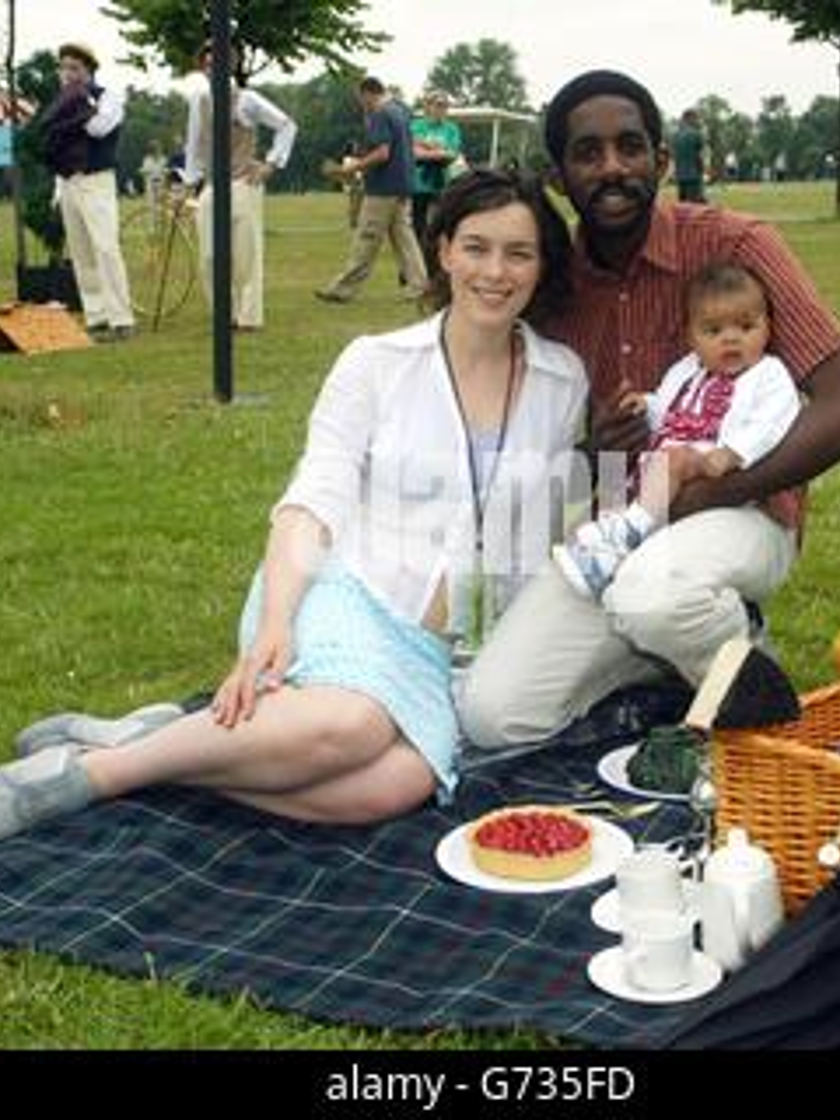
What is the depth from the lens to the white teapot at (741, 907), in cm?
295.3
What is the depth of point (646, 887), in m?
2.947
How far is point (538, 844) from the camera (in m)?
3.439
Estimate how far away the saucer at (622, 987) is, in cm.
291.9
